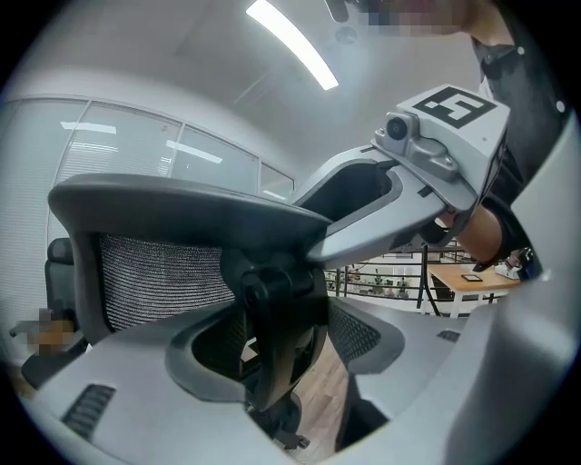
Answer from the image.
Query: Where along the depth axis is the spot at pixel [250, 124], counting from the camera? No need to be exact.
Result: around 5 feet
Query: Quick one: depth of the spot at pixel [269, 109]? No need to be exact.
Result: around 6 feet
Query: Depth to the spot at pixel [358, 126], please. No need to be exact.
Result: around 6 feet
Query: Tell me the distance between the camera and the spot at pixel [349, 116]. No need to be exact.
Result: around 6 feet
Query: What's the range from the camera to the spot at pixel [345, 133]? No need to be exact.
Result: around 7 feet
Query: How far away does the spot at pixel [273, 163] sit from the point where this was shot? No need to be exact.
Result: around 7 feet
